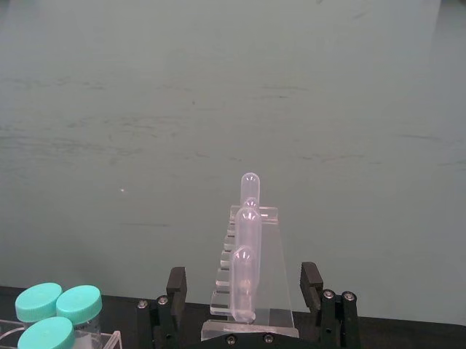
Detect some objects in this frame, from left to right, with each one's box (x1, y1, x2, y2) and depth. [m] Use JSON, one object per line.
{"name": "teal capped vial", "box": [15, 283, 62, 328], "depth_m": 0.239}
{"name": "teal capped vial", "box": [56, 285, 102, 349], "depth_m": 0.237}

